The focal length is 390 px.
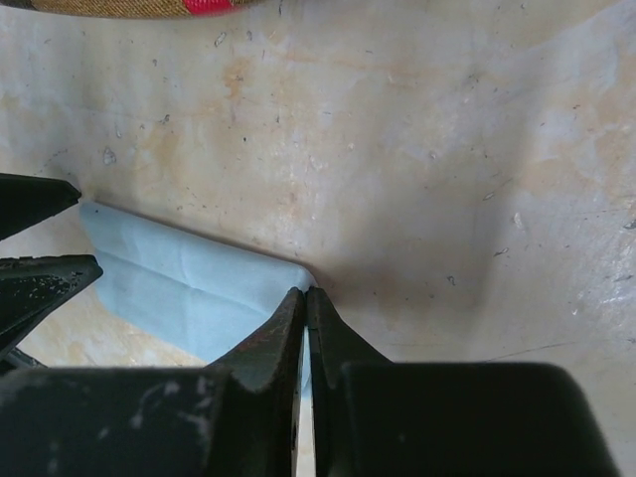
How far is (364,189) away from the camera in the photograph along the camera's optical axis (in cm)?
13.2

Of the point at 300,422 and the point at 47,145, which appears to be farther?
the point at 47,145

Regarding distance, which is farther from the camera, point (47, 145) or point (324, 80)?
point (47, 145)

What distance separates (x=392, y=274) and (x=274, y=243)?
48mm

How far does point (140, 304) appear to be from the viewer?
0.201 m

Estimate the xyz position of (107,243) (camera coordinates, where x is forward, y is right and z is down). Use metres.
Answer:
(0.198, -0.107, 0.001)

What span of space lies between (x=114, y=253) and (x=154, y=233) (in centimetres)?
3.6

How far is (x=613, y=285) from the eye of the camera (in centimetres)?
10.6

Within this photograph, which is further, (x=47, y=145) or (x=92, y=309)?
(x=92, y=309)

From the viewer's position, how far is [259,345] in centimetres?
8.9

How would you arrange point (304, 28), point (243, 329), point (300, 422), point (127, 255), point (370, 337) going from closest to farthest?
point (300, 422) < point (304, 28) < point (370, 337) < point (243, 329) < point (127, 255)

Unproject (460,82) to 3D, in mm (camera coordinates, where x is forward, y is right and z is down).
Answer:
(110, 41, -45)

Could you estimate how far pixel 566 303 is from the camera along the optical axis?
113mm

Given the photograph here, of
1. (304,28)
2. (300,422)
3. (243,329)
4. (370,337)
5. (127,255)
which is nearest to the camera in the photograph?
(300,422)

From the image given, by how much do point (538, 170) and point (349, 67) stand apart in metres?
0.064

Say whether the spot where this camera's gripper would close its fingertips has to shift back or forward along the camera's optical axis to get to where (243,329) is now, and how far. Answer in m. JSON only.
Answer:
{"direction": "forward", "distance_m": 0.021}

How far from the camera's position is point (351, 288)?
0.144 metres

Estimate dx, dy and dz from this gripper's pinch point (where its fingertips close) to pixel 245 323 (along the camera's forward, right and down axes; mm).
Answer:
(20, -27, 15)

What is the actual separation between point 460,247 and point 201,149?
0.107 metres

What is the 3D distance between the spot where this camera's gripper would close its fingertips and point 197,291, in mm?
58

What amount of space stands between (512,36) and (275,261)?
0.106m

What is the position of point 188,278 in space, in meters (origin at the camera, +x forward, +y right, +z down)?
(0.176, -0.059, 0.017)

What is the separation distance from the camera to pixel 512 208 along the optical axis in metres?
0.113

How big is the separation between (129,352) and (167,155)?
4.80 inches

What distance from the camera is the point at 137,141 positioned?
0.571 ft

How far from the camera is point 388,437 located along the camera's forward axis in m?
0.031

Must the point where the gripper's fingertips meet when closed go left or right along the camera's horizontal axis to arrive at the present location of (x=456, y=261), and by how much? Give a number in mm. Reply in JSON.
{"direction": "right", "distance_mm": 48}
